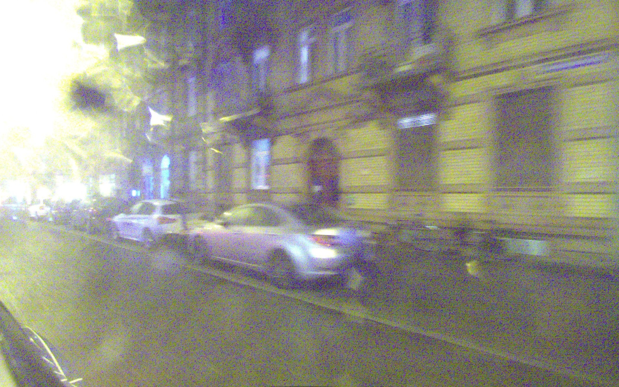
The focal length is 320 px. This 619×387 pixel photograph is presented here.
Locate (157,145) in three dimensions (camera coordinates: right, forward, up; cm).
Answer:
(-862, 1888, 270)

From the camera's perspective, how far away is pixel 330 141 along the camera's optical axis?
11.0 metres

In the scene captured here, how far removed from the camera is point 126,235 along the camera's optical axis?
10221mm

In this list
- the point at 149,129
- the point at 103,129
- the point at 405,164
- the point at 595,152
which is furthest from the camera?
the point at 103,129

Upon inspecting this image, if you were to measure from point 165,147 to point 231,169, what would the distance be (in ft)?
20.2

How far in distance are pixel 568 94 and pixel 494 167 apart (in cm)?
193

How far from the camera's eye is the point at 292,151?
11814mm

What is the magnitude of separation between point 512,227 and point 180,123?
15.9 m

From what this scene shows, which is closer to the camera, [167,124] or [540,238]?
[540,238]

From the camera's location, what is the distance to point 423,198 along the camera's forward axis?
28.2 ft

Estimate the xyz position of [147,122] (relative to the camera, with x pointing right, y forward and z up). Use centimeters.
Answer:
(-994, 2030, 428)

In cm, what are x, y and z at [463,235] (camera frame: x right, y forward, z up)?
(386, 782, -103)

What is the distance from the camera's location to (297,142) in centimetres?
1155

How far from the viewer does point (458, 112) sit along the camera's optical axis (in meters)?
7.98

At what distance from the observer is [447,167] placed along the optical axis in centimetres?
815

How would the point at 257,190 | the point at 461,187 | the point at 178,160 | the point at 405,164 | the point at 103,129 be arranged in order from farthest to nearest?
the point at 103,129 > the point at 178,160 > the point at 257,190 > the point at 405,164 > the point at 461,187

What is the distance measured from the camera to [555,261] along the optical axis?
660cm

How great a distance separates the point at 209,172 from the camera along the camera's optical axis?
15.5 metres

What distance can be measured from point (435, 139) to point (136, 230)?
9.02m

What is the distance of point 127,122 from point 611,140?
2451 cm

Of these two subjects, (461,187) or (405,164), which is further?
(405,164)

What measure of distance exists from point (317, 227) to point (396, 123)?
536 cm

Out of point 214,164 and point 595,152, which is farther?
point 214,164
